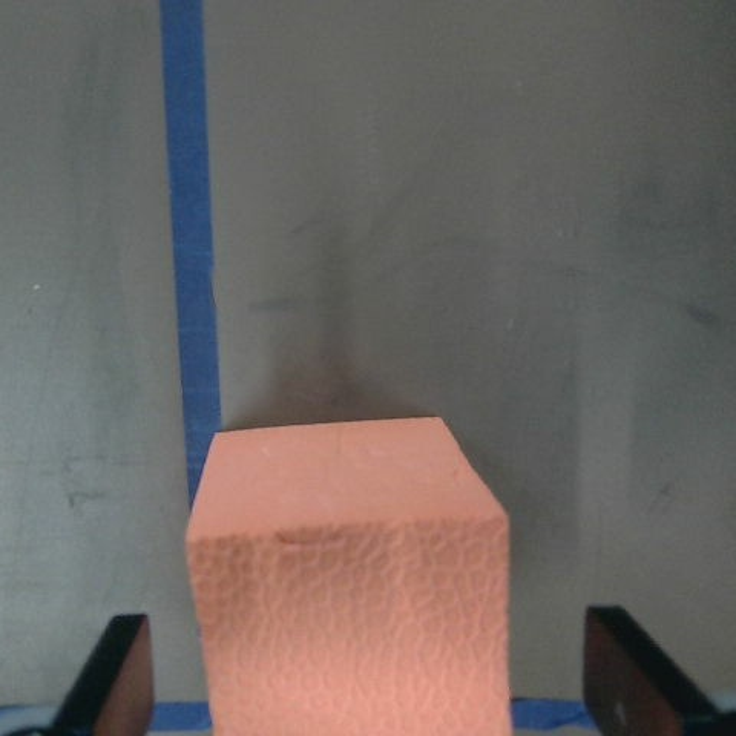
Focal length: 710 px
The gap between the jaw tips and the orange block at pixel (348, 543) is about 4.1cm.
